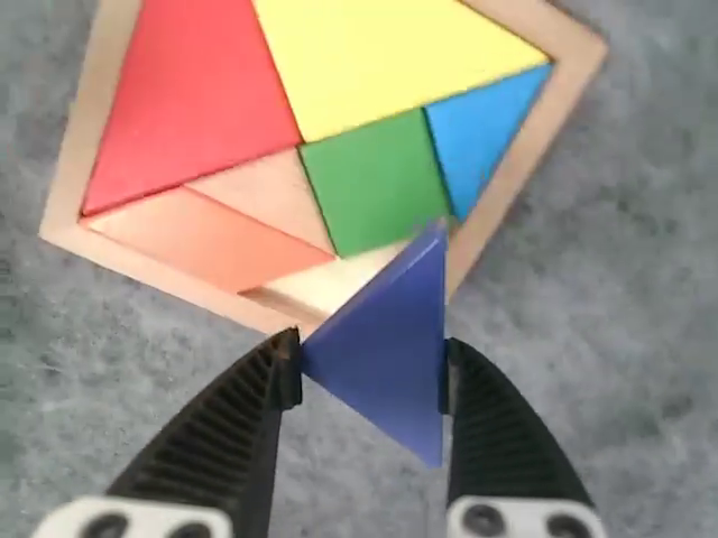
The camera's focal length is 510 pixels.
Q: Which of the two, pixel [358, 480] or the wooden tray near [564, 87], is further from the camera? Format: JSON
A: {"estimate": "pixel [358, 480]"}
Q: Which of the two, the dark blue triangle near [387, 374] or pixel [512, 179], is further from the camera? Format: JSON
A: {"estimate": "pixel [512, 179]"}
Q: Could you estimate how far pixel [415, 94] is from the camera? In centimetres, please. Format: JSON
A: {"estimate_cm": 14.2}
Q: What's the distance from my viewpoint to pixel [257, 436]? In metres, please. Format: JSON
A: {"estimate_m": 0.093}
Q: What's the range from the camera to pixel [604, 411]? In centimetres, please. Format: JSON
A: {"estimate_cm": 19.2}
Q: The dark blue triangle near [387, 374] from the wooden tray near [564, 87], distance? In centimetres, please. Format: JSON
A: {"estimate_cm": 9.3}
